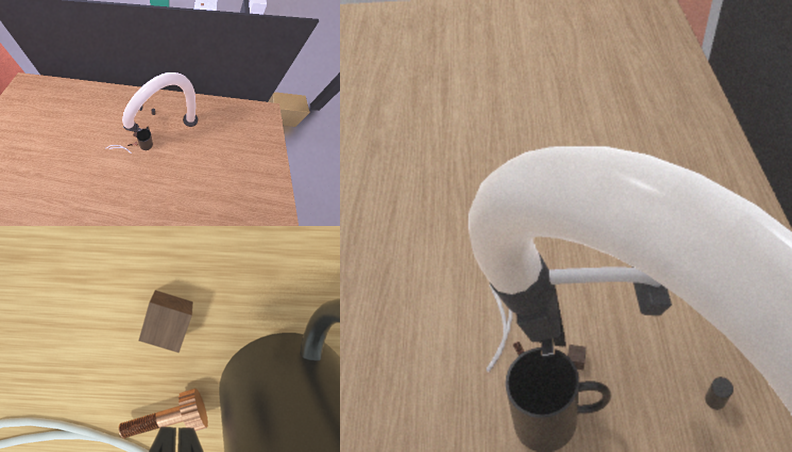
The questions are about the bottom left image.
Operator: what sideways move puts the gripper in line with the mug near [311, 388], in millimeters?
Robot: Right 54 mm
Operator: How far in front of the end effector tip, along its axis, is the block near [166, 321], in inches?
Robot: About 2.3 in
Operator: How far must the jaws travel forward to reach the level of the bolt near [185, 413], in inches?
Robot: About 1.7 in
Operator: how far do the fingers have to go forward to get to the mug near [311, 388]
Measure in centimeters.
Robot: About 1.9 cm
